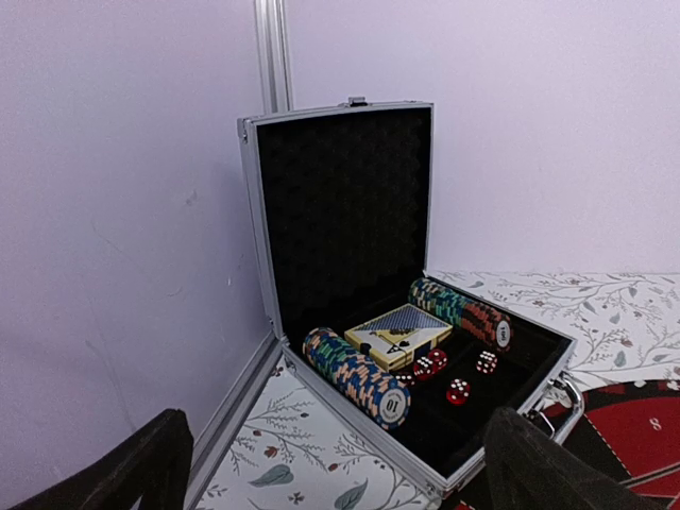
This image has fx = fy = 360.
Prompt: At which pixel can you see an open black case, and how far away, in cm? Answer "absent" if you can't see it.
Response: (345,211), 34.4 cm

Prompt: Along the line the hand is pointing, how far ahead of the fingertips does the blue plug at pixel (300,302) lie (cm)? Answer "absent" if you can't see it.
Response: absent

